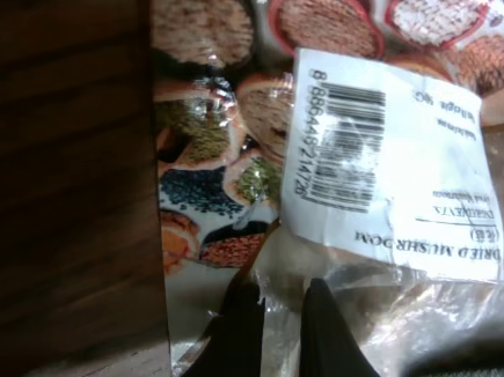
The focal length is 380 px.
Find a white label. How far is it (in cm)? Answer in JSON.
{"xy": [388, 192], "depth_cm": 9.5}
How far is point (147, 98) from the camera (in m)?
0.070
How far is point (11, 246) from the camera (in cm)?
6.6
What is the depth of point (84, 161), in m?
0.068
